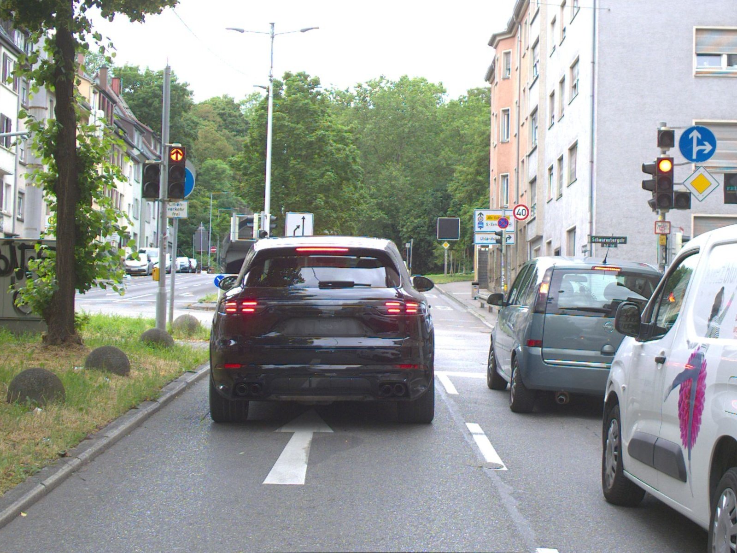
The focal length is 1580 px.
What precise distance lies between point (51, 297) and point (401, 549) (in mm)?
13928

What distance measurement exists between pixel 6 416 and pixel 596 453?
464 cm

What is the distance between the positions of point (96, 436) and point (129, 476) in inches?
59.1

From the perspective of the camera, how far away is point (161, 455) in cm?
1179

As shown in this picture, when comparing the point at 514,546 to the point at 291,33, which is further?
the point at 291,33

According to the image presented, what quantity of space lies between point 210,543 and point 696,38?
128 feet

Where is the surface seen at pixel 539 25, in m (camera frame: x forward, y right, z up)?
(68.59, 7.44, 10.86)

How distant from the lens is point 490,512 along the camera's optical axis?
9455 mm

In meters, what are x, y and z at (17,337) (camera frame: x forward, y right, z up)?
(19.05, -4.23, -0.73)

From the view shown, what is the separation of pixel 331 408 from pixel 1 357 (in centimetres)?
537

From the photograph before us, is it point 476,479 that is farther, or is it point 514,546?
point 476,479

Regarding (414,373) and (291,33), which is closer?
(414,373)

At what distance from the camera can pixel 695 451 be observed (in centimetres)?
799

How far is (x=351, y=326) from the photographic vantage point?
518 inches

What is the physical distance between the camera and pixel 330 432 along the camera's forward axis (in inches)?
528

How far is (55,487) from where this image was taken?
32.0 feet

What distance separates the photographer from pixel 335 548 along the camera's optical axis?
8.33m

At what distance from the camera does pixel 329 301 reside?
13186 millimetres

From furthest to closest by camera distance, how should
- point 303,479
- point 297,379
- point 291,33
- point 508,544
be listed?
point 291,33 → point 297,379 → point 303,479 → point 508,544

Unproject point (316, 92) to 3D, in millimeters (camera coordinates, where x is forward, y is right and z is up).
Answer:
(71585, -2352, 8264)

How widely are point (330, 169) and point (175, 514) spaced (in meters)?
61.5

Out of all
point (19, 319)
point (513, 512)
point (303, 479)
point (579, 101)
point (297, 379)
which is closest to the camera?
point (513, 512)

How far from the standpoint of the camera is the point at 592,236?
48.9 meters
